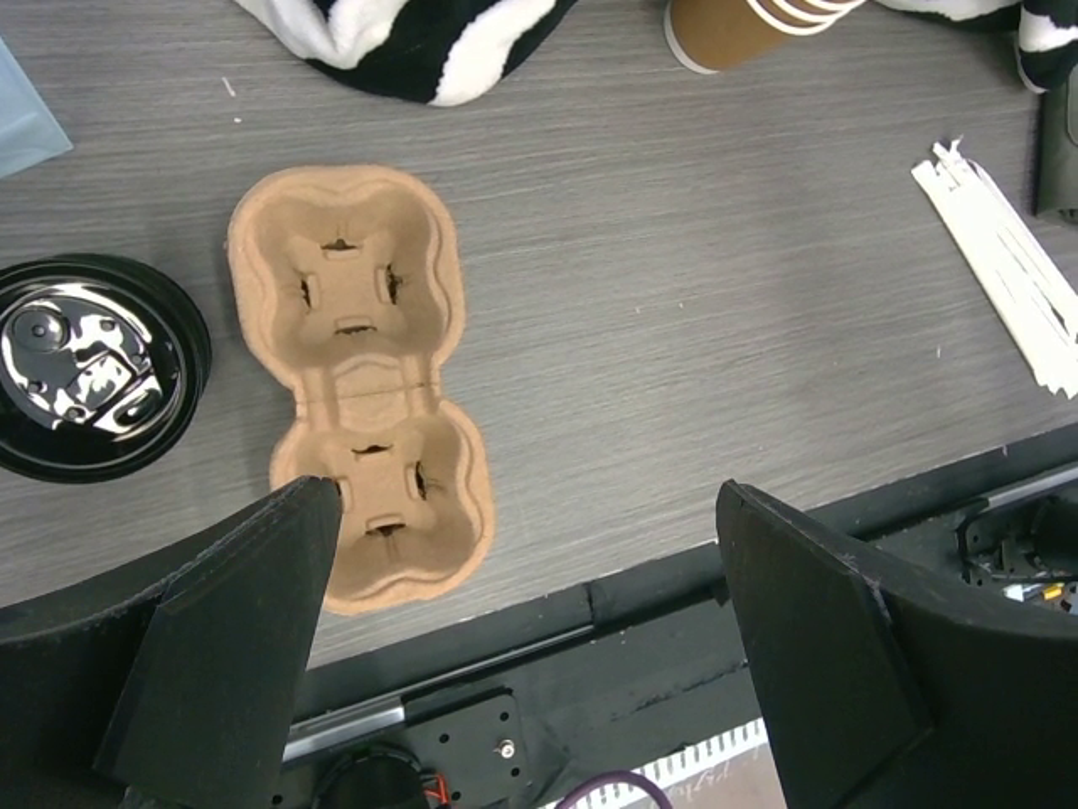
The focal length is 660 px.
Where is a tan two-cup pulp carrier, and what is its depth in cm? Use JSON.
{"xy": [342, 251], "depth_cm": 34.6}
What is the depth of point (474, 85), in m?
0.386
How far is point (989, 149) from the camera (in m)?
0.555
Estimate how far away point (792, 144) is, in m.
0.486
